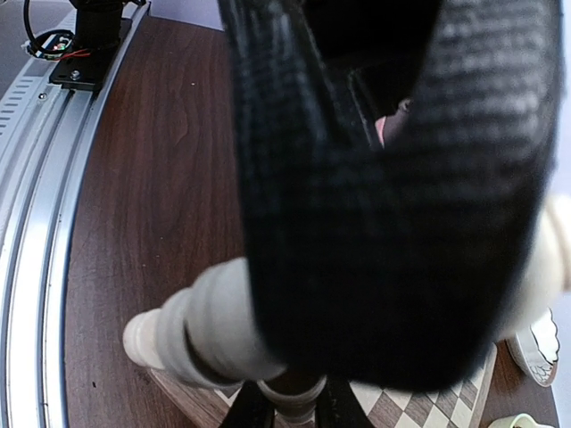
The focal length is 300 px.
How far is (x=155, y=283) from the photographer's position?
0.684 feet

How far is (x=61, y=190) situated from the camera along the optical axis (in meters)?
0.205

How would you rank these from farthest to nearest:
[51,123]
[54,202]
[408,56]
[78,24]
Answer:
[78,24], [51,123], [54,202], [408,56]

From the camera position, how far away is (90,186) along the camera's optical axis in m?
0.222

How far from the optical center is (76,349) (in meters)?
0.154

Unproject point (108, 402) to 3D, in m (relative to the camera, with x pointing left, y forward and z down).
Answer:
(0.118, 0.145, 0.124)

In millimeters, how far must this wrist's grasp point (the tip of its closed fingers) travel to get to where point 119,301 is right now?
157

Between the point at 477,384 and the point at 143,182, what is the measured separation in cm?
41.1

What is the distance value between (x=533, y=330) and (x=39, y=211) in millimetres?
683

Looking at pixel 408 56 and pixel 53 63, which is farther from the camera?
pixel 53 63

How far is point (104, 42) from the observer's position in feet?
0.966

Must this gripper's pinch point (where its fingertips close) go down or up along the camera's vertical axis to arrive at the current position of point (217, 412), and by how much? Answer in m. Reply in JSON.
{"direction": "down", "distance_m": 0.071}

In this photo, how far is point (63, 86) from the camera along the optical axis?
253 millimetres

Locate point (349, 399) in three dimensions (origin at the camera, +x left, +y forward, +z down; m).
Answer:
(-0.015, 0.068, 0.049)

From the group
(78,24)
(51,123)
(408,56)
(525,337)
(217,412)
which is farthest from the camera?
(525,337)

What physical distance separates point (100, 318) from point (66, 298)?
1.17 inches

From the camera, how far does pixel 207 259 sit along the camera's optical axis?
239 millimetres

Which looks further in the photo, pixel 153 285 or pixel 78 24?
pixel 78 24

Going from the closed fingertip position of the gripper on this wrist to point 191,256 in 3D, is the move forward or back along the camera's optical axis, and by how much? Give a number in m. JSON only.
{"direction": "forward", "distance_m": 0.143}

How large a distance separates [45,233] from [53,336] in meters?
0.081

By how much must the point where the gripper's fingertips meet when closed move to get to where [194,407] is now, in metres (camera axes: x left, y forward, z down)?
(0.061, 0.061, 0.065)

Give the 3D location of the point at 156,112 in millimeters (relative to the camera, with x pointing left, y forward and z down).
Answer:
(148, 302, -110)

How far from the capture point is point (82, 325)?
165 mm

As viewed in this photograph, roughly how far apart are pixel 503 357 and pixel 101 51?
707mm

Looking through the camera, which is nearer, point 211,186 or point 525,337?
point 211,186

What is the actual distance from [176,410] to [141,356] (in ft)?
0.544

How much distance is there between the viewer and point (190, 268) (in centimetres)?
22.8
